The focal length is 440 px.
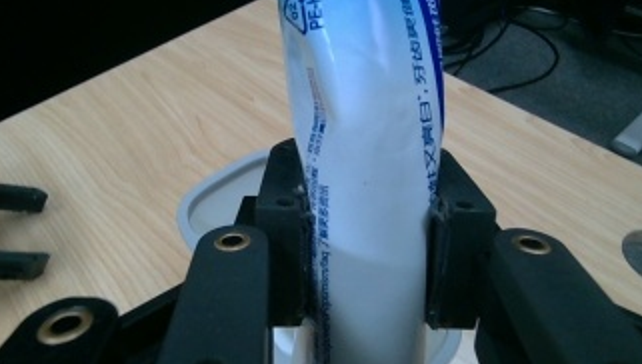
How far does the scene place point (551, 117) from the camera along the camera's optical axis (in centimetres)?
136.5

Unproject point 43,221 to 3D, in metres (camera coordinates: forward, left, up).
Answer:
(0.374, 0.239, -0.033)

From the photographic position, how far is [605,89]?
1433 mm

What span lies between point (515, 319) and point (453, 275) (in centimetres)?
1.8

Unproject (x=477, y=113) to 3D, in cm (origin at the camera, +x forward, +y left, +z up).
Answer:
(43.3, -15.7, 6.9)

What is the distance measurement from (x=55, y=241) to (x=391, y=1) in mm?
379

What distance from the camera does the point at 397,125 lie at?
0.248 feet

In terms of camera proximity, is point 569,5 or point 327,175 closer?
point 327,175

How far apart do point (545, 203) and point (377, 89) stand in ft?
1.104

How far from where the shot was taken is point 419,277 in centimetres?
8.3

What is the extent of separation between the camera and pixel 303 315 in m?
0.086

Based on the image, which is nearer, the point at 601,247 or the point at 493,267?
the point at 493,267

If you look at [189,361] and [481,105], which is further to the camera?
[481,105]

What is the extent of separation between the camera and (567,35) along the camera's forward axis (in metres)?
1.644

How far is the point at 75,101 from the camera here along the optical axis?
0.477 metres

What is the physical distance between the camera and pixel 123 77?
50.2 centimetres

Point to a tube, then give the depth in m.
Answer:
(363, 121), 0.075 m

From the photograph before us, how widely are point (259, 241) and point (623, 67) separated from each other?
6.029 ft
